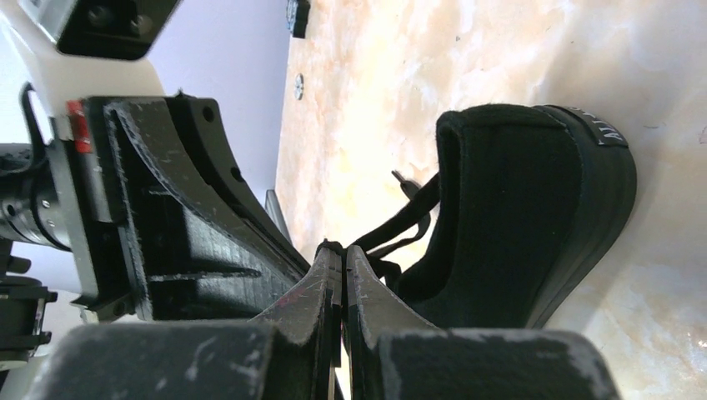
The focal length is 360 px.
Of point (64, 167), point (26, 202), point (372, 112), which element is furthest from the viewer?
point (372, 112)

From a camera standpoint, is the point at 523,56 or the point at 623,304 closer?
the point at 623,304

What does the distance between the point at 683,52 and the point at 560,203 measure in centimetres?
6.4

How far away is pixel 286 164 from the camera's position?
67.2cm

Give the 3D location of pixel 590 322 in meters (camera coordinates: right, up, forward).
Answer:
(0.101, -0.051, 0.151)

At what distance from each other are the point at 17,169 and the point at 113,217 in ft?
0.260

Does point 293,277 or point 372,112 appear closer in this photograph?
point 293,277

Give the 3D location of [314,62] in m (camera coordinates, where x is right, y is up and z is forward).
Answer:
(-0.054, 0.192, 0.495)

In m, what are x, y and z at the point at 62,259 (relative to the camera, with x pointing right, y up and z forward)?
(-0.602, -0.118, 0.735)

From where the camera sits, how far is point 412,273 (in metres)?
0.170

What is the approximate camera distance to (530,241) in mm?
129

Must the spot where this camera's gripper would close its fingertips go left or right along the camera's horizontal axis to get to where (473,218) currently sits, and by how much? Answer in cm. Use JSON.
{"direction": "right", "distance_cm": 4.6}

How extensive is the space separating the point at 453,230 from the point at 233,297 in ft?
0.316

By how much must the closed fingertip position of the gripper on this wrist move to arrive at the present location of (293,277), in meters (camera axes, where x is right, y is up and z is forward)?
(-0.022, -0.012, 0.009)

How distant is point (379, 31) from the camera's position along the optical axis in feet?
1.046

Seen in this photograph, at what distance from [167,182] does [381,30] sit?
0.246 meters

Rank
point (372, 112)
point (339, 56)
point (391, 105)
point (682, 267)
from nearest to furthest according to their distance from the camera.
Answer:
1. point (682, 267)
2. point (391, 105)
3. point (372, 112)
4. point (339, 56)

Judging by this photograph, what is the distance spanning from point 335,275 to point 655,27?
5.59 inches

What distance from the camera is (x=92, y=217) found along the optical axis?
0.491 ft

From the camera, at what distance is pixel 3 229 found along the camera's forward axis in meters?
0.186

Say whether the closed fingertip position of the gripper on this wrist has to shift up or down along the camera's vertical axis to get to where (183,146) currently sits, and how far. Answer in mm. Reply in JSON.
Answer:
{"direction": "up", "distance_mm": 47}

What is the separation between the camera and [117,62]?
0.522 ft

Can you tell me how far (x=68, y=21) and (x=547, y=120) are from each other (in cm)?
18.0

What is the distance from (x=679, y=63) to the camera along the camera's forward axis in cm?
12.1

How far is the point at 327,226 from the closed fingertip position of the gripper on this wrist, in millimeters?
317

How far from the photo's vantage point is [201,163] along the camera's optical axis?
0.564 feet

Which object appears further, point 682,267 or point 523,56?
point 523,56
